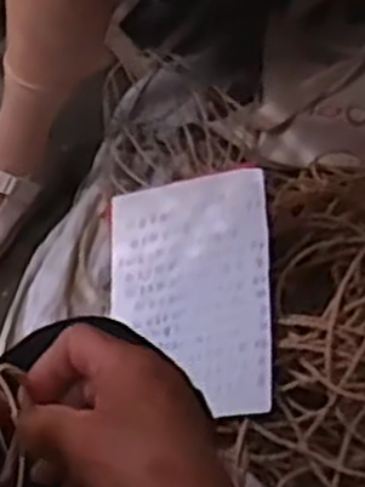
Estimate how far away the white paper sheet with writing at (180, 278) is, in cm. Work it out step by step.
Edge pixels: (207, 175), (214, 418)
Real span ≈ 26.0 cm
Span in the image = √((214 − 207)² + (418 − 175)²) = 243 px
Focal length ≈ 910 px
Distance from the camera = focal length × real span / span in the image = 910 × 26.0 / 243 = 97.4 cm
